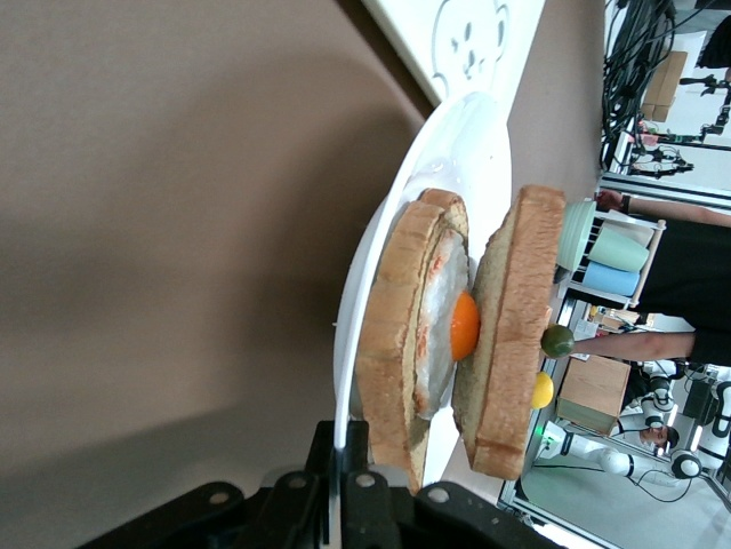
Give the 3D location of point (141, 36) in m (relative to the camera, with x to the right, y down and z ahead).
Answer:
(-0.059, -0.063, 0.113)

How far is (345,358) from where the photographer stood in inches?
5.16

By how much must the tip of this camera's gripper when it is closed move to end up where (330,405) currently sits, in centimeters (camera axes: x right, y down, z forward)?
(-1.1, 0.7, 7.9)

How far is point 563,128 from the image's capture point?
618 mm

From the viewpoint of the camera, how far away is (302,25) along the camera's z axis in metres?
0.159

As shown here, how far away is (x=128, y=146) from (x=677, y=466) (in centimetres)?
263.1

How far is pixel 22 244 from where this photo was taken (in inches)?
4.06

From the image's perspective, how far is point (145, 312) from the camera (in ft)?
0.445

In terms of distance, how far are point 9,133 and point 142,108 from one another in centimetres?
3.2

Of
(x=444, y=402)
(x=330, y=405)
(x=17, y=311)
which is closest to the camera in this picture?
(x=17, y=311)

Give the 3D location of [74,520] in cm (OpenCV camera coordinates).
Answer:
(-9.0, 7.3, 13.4)

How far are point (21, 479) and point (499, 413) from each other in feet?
0.490

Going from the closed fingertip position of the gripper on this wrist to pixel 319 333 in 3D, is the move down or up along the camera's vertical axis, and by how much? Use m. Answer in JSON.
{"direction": "up", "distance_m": 0.036}

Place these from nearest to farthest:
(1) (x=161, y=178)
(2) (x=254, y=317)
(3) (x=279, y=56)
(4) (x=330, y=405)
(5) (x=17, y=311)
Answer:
(5) (x=17, y=311) → (1) (x=161, y=178) → (3) (x=279, y=56) → (2) (x=254, y=317) → (4) (x=330, y=405)

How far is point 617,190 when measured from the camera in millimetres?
1258

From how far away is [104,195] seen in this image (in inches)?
4.57

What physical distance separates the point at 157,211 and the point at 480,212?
0.182 meters

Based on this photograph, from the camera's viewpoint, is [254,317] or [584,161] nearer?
[254,317]

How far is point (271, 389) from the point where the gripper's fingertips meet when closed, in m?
0.048

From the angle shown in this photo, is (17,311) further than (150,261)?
No

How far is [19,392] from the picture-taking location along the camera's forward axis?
0.365 ft

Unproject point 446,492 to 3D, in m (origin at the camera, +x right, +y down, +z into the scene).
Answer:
(0.019, 0.052, 0.108)

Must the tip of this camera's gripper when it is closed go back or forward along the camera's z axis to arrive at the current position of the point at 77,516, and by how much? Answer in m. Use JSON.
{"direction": "back", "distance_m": 0.031}

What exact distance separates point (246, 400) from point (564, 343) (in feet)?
2.817

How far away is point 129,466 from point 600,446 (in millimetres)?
2625

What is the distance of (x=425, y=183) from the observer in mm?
204

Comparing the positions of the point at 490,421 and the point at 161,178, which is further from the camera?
the point at 490,421
